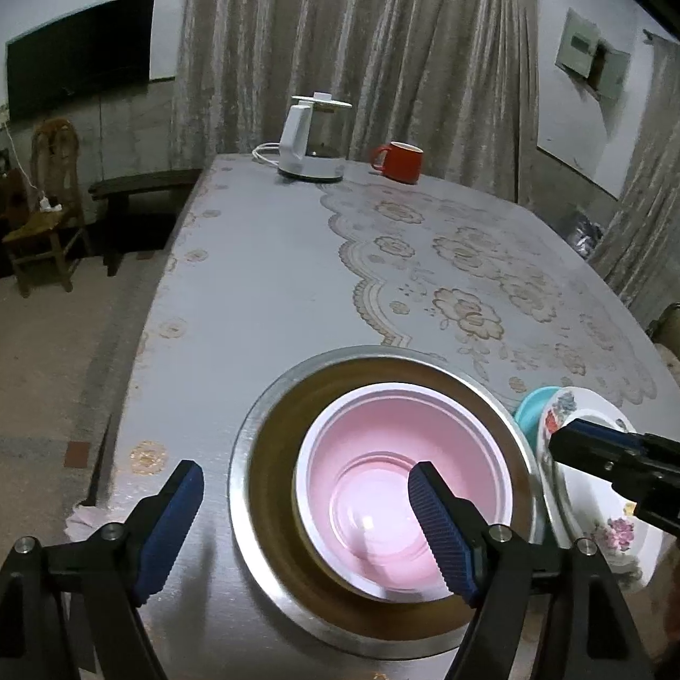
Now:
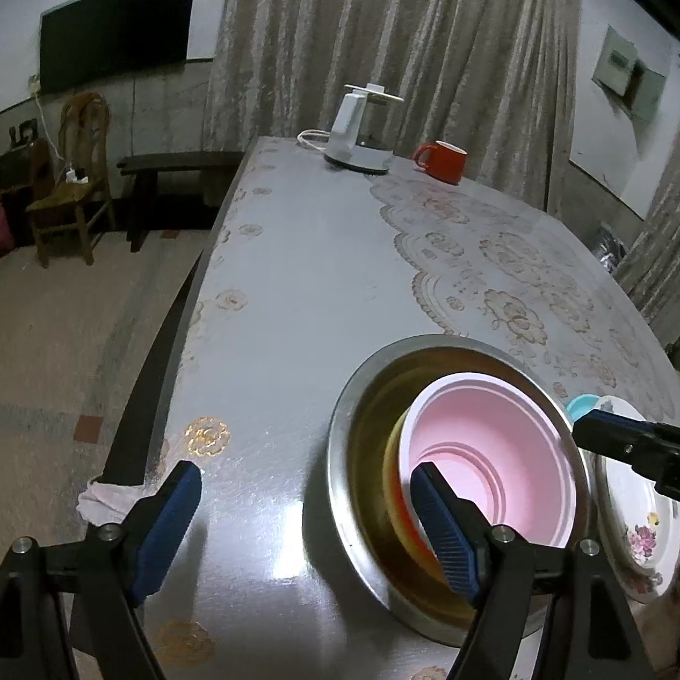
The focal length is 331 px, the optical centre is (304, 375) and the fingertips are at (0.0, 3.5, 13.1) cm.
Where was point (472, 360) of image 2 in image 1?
[396, 368]
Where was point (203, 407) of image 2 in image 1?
[146, 432]
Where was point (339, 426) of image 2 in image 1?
[242, 448]
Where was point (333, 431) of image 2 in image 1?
[236, 454]
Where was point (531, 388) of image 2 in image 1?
[464, 390]
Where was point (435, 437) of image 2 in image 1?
[360, 448]
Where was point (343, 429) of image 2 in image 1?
[246, 451]
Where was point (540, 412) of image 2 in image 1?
[469, 416]
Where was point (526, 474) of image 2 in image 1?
[461, 478]
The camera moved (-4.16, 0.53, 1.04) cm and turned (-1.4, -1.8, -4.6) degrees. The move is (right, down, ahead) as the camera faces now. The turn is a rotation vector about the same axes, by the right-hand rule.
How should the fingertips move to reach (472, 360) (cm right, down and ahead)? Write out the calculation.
Same point in image 1: (396, 368)
Lens distortion: too large to triangulate
Estimated depth: about 19.2 cm
Right of the camera: about 10.7 cm
Down from the camera: about -0.9 cm
From the fingertips = (right, down, depth) - fingertips = (10.7, -0.9, 19.2) - (0.0, 3.5, 13.1) = (10.7, -4.4, 6.1) cm
Is that point where the fingertips would close? no
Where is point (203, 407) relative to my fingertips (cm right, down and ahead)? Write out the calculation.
Same point in image 1: (146, 432)
Lens distortion: too large to triangulate
Estimated depth: about 20.0 cm
Right of the camera: about -6.3 cm
Down from the camera: about 2.0 cm
From the fingertips = (right, down, depth) - fingertips = (-6.3, 2.0, 20.0) - (0.0, 3.5, 13.1) = (-6.3, -1.5, 6.9) cm
Is that point where the fingertips would close? no
